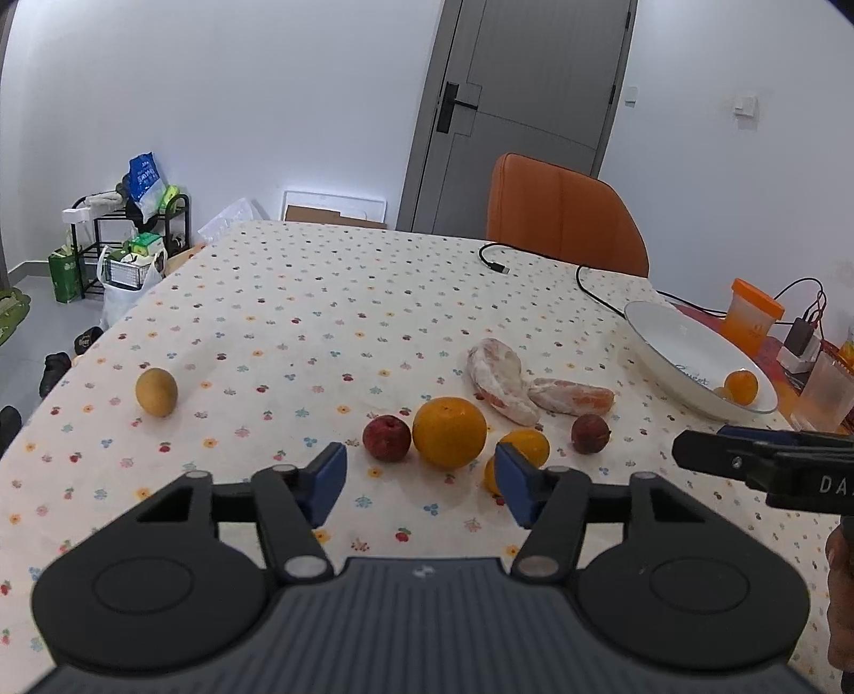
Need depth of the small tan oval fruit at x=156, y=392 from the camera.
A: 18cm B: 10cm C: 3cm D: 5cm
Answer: A
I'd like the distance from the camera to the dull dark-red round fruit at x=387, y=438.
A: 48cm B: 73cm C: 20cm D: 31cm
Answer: C
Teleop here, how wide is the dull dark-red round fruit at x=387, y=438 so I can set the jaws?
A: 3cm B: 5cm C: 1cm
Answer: A
